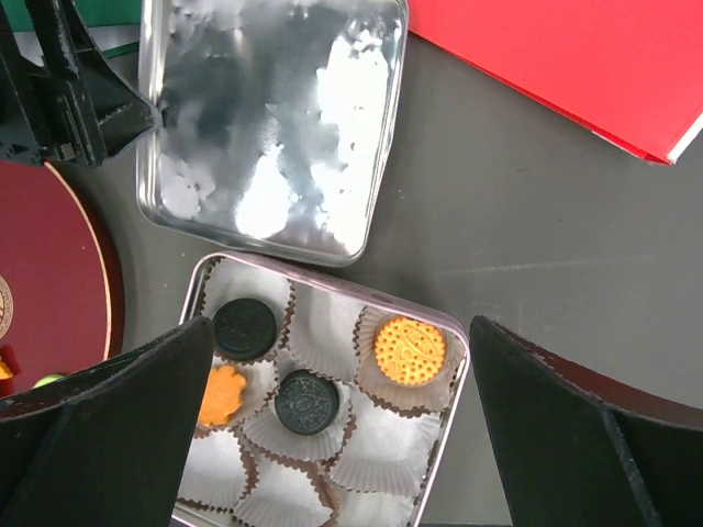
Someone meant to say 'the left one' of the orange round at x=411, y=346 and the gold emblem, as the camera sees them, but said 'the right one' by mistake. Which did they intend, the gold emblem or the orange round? The gold emblem
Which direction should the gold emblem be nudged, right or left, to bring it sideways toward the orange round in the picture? Right
